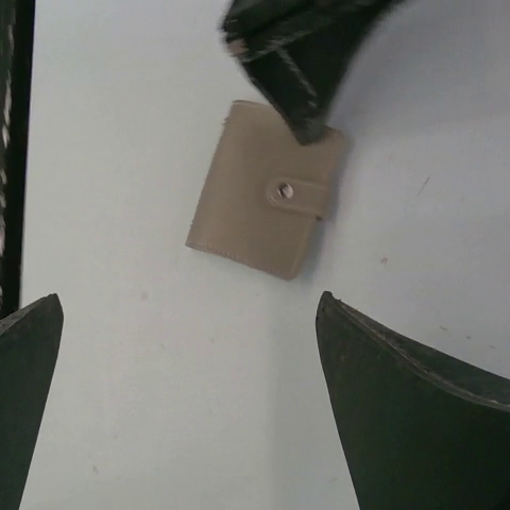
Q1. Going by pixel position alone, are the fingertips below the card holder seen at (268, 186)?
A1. yes

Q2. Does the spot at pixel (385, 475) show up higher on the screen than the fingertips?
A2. no

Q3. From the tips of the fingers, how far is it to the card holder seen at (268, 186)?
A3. 17.7 centimetres

